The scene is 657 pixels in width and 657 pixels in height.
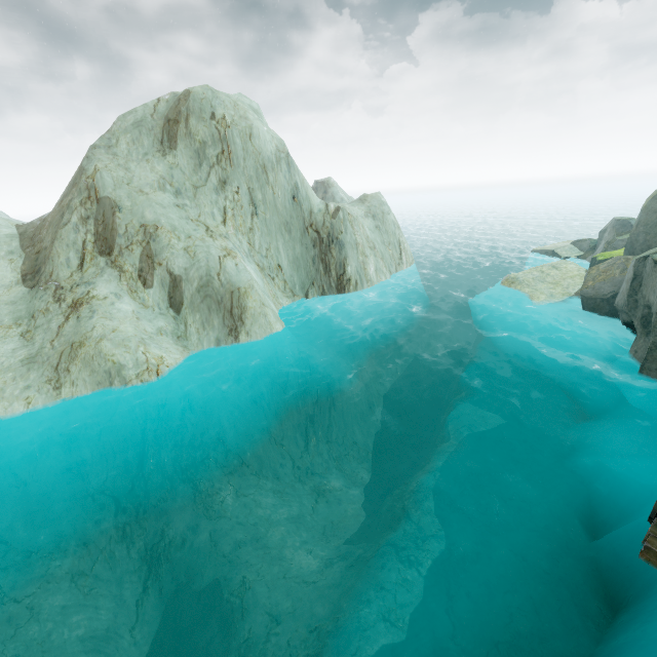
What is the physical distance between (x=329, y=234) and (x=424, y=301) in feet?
42.5

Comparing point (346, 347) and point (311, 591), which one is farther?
point (346, 347)

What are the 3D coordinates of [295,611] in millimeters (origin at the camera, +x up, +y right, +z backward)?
(-9107, -1074, -10578)

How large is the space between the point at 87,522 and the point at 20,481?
9.52ft

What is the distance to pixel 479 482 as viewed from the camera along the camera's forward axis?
42.3ft

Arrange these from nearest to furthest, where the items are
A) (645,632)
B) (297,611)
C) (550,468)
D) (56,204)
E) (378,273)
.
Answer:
(645,632) → (297,611) → (550,468) → (56,204) → (378,273)

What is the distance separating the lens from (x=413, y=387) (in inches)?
1003

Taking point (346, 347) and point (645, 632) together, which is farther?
point (346, 347)

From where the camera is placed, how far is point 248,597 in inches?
440

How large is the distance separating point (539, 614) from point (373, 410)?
45.4ft

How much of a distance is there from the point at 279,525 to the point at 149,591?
5.26 metres

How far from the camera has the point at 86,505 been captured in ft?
41.6

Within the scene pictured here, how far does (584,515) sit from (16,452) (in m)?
20.9

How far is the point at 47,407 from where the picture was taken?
13.2 meters

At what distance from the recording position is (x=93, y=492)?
12953mm

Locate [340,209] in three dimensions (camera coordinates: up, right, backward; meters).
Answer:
(8.60, 0.86, -23.83)

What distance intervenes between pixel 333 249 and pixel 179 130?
1201cm

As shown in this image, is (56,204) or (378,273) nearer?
(56,204)

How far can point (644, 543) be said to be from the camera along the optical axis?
675 cm

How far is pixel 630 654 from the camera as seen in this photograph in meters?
6.68

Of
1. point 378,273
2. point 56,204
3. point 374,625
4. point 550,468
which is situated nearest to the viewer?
point 374,625

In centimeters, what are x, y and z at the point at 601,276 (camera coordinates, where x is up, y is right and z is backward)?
(284, 1495, -1802)

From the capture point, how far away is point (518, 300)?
69.4 feet
